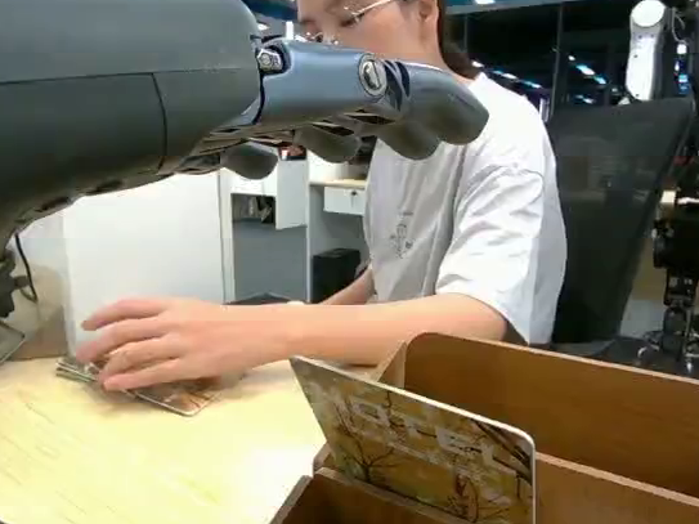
(1) How far does the camera sit from the point at 527,509 (centimetres)? Use a full sentence.
Solution: The distance between the lens and the point at 527,509 is 11.1 centimeters.
(2) How far does the camera sit from the point at 646,395 (centimetres)? Use a full sentence.
Solution: The distance between the lens and the point at 646,395 is 14.8 centimeters.
(3) How far does the camera sit from the point at 514,455 (centimetres)? Use a full sentence.
Solution: The distance between the lens and the point at 514,455 is 10.0 centimeters.
(4) How far does the camera sit from the point at 456,452 (centimetres)? Use a full sentence.
Solution: The distance between the lens and the point at 456,452 is 11.1 centimeters.
